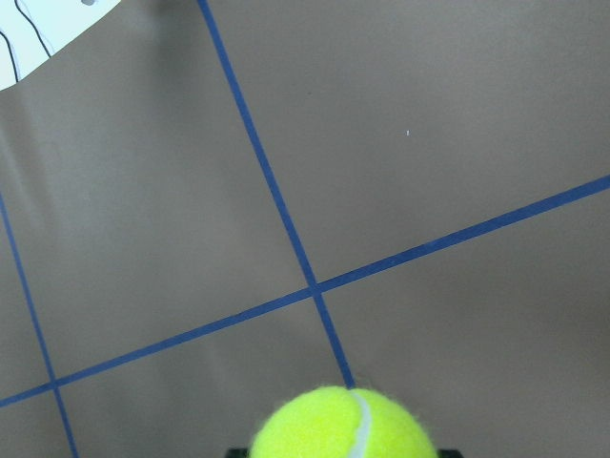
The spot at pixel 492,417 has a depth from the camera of 15 inches.
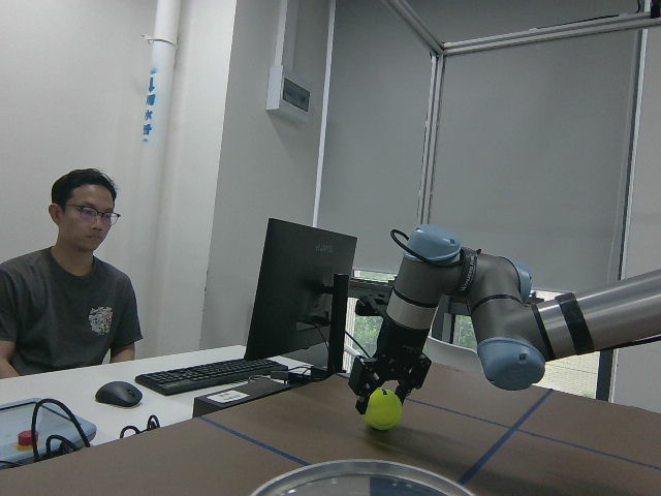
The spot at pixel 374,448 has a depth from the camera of 28 inches.
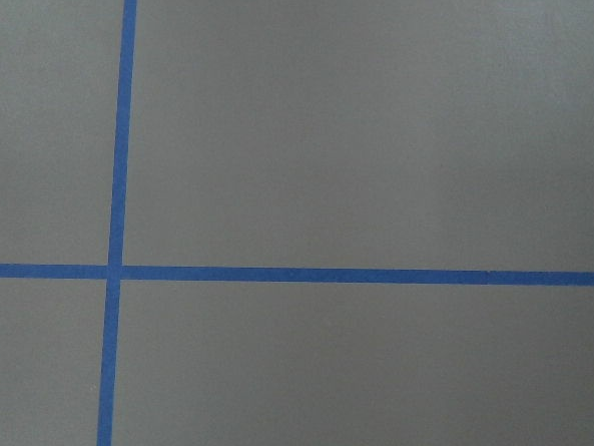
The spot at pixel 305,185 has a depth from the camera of 13 inches.
